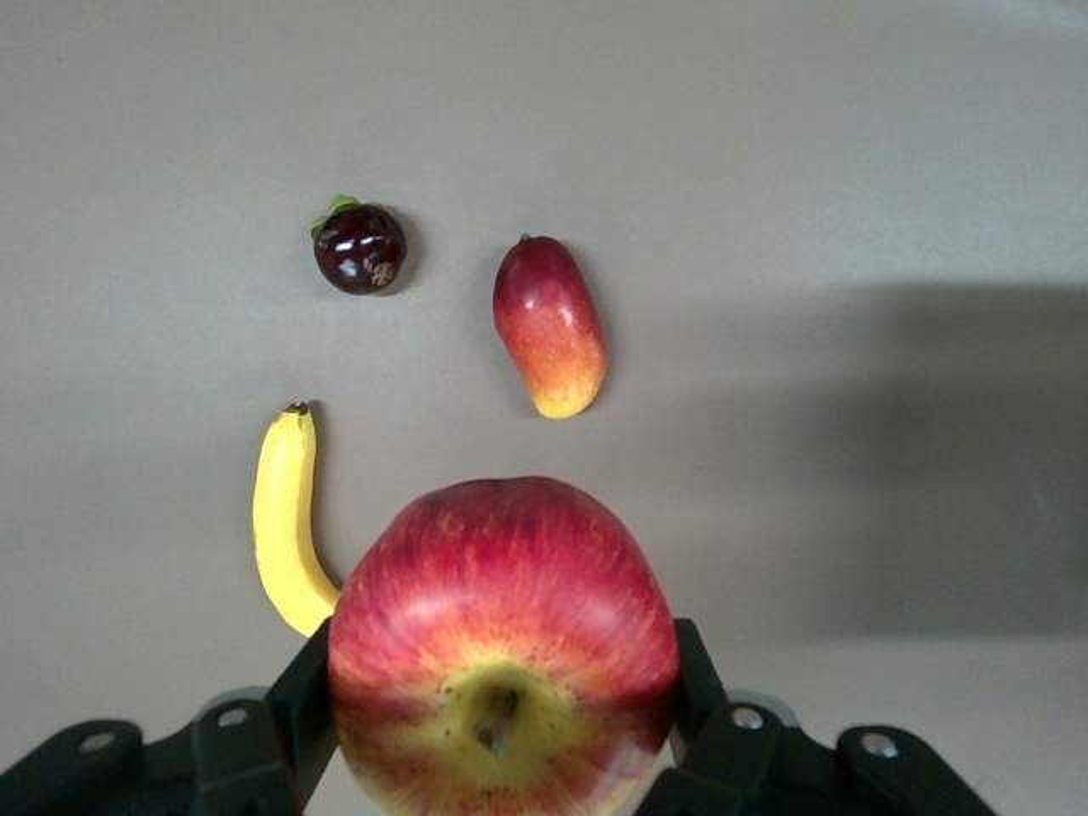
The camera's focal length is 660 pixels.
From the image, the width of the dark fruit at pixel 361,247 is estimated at fifty-eight millimetres.
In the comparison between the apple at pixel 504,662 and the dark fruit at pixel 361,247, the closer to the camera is the apple.
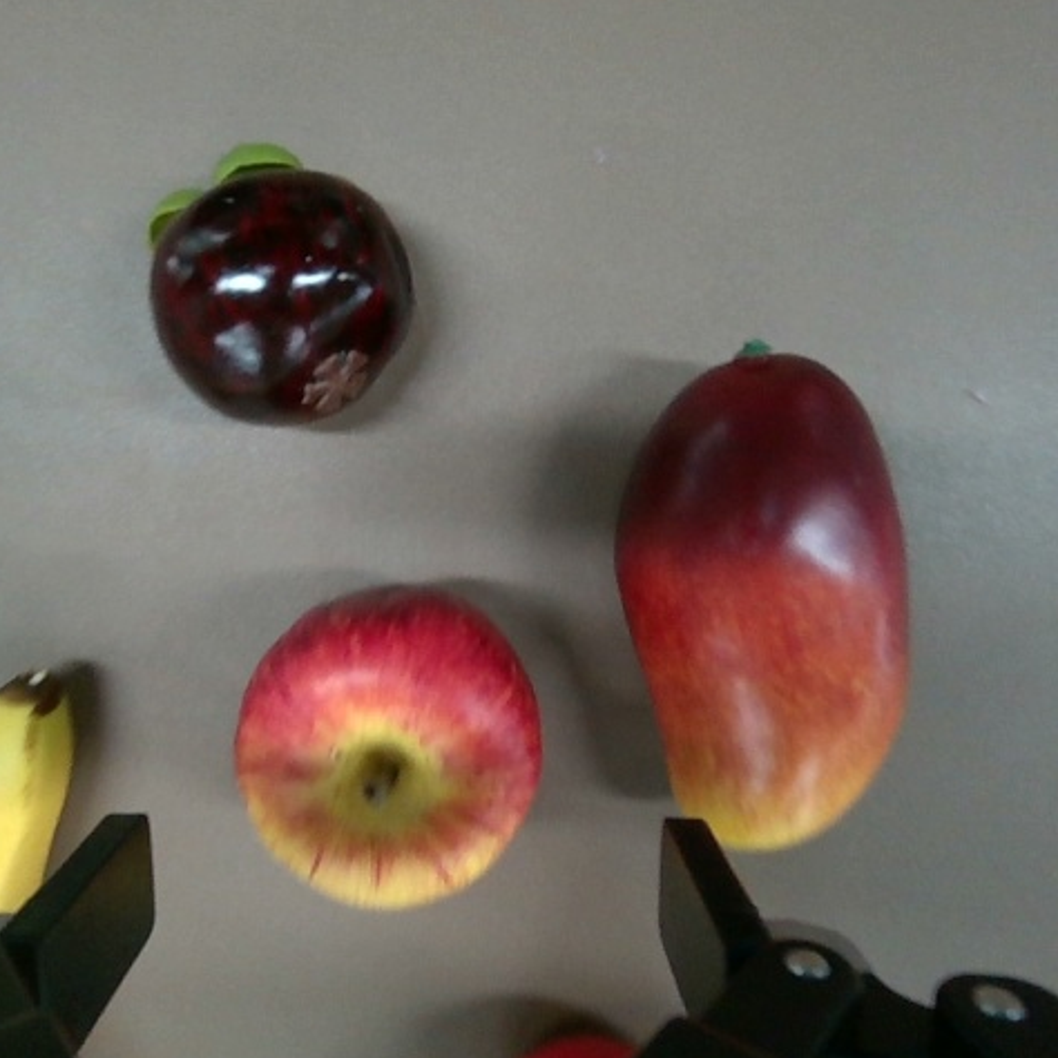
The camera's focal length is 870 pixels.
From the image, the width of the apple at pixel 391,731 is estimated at sixty-eight millimetres.
